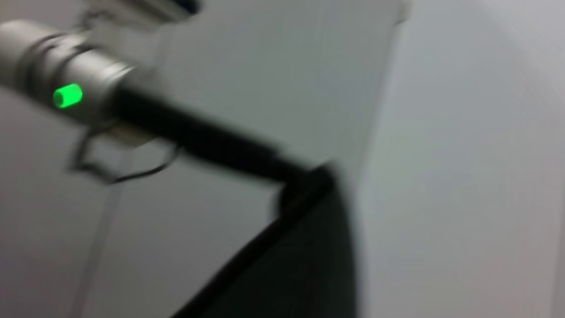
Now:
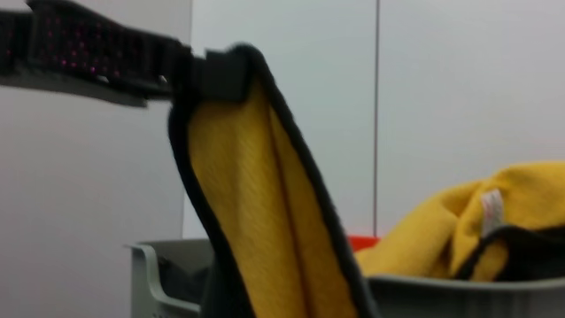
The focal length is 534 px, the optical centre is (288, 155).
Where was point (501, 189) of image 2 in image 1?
out of view
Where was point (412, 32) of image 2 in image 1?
out of view
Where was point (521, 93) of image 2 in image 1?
out of view
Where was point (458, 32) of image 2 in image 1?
out of view
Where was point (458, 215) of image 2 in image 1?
out of view
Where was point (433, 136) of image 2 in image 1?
out of view
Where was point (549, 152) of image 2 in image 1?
out of view
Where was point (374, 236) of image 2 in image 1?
out of view
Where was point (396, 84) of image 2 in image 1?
out of view
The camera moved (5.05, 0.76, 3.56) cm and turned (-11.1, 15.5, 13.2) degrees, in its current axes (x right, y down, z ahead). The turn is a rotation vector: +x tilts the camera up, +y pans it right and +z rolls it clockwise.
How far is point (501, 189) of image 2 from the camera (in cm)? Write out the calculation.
Match in image 1: out of view, so can't triangulate
Depth ≈ 39.3 cm
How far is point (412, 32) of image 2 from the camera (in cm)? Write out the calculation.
Match in image 1: out of view, so can't triangulate
Depth ≈ 55.5 cm
